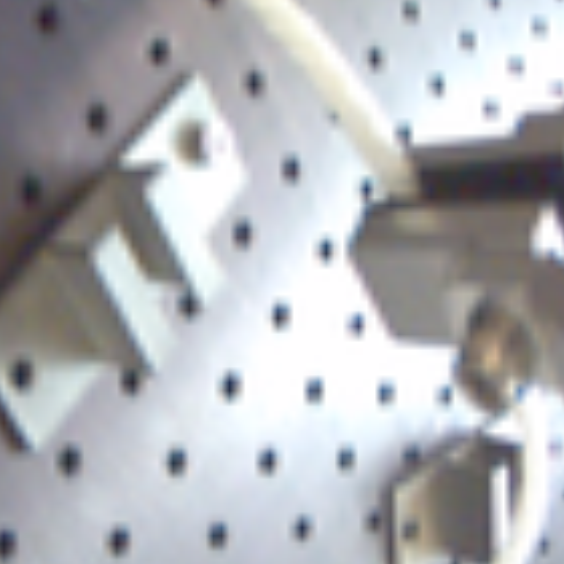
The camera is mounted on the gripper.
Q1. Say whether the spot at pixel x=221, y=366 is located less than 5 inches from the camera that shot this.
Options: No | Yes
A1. No

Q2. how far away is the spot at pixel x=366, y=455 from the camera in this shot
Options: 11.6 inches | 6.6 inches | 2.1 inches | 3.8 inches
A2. 11.6 inches

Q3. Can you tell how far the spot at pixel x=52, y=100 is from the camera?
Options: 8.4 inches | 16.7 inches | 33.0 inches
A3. 8.4 inches

